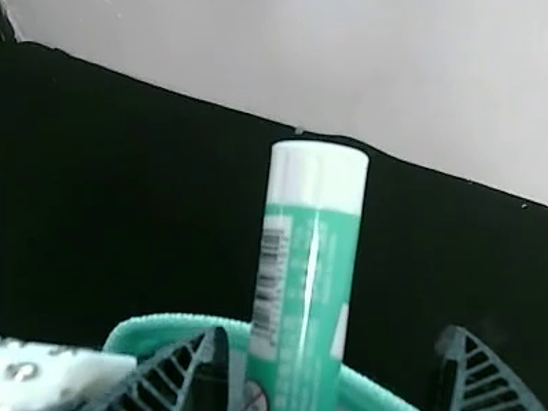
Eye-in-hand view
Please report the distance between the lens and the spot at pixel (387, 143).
46.9cm
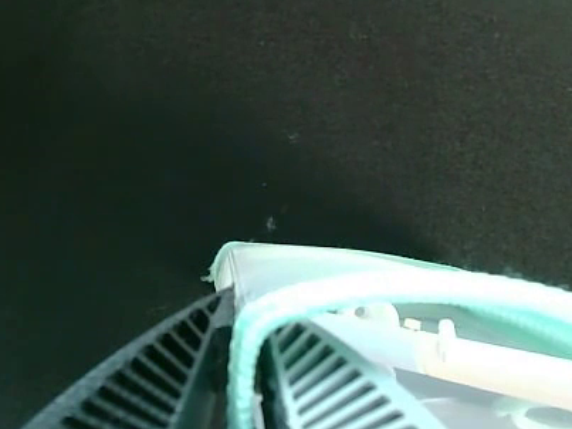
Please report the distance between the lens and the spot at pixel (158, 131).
24.3cm
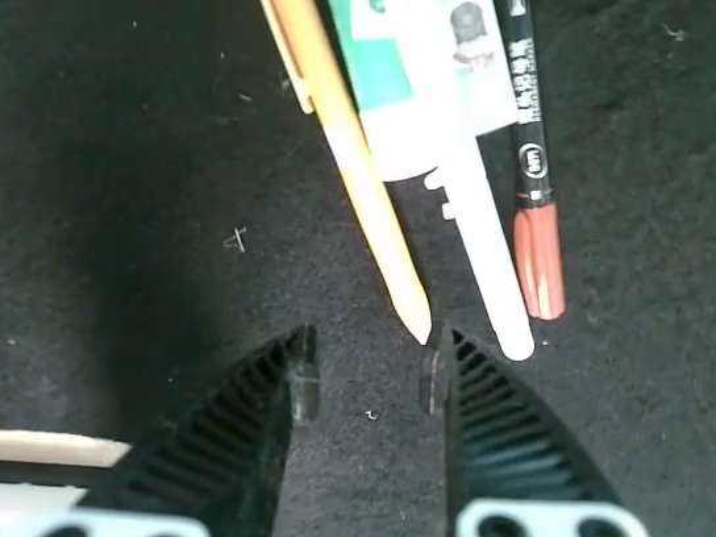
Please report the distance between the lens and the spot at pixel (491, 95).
18.5cm
